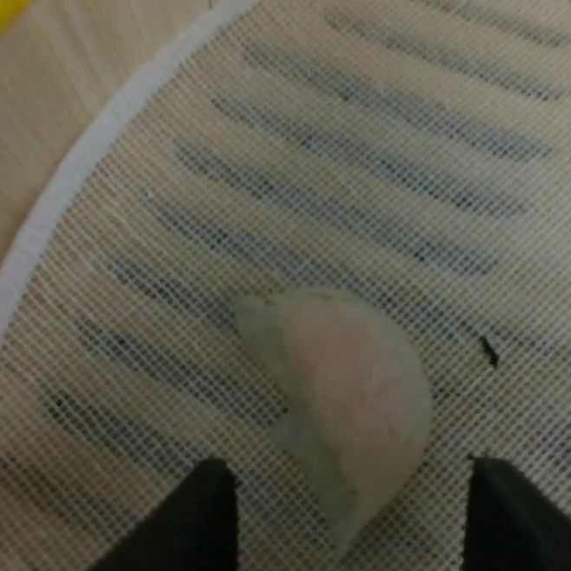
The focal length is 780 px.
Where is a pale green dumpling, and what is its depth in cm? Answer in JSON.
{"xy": [330, 346], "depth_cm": 14.0}
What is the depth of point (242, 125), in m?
0.16
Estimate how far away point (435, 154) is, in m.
0.16
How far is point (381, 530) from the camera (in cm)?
12.8
